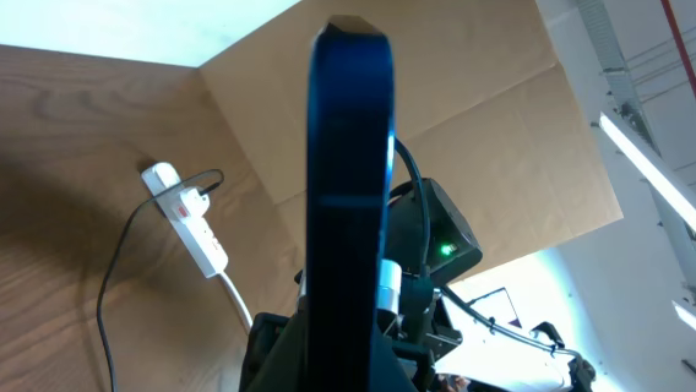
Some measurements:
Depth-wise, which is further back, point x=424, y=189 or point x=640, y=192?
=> point x=640, y=192
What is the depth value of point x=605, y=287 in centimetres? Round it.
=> 357
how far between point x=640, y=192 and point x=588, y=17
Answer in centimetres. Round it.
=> 150
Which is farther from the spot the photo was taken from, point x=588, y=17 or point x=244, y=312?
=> point x=588, y=17
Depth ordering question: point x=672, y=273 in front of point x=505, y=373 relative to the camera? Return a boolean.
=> False
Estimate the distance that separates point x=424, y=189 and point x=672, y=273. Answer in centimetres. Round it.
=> 426
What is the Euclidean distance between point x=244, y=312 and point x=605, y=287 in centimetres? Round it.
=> 383
